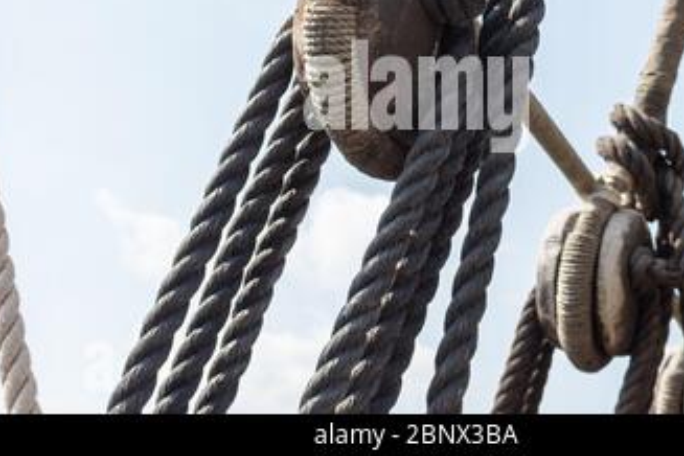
camera-nearest of the dark rope at (x=494, y=162) and the spot at pixel (x=603, y=283): the dark rope at (x=494, y=162)
range the wooden pulley block at (x=354, y=42) to the diagonal rope at (x=206, y=231): 0.23 m
camera-to-wooden pulley block at (x=354, y=42) distance: 2.07 m
